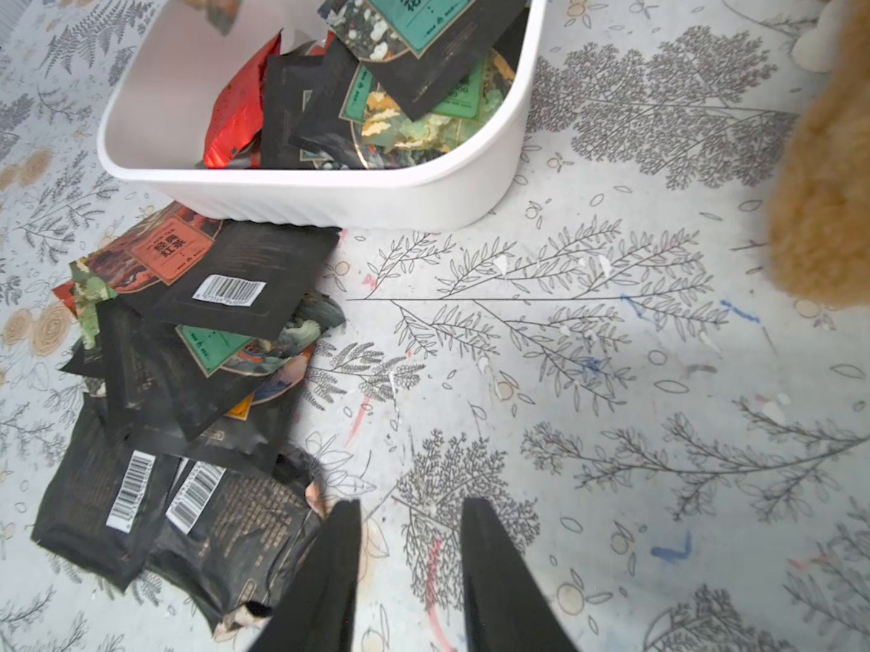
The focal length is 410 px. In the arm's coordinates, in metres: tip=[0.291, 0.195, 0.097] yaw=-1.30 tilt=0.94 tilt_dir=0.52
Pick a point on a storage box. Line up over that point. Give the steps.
Storage box: at (337, 203)
Spot straight below the gripper: (476, 509)
Gap right in the image: about -0.051 m
Gap up in the image: about 0.120 m
Image right, in the arm's axes = (cos(yaw), sin(yaw)) = (cos(-1.30), sin(-1.30)) = (0.267, -0.964)
Image up, in the arm's axes = (-sin(yaw), cos(yaw)) = (0.964, 0.267)
Move = gap right * image right + gap up * image up = -0.051 * (0.267, -0.964) + 0.120 * (0.964, 0.267) = (0.102, 0.081) m
Target = tip + move = (0.291, 0.195) + (0.102, 0.081) = (0.393, 0.276) m
Length of the move = sqrt(0.102^2 + 0.081^2) = 0.130 m
Lined up before the move (within 0.02 m)? 0.130 >= 0.02, so no
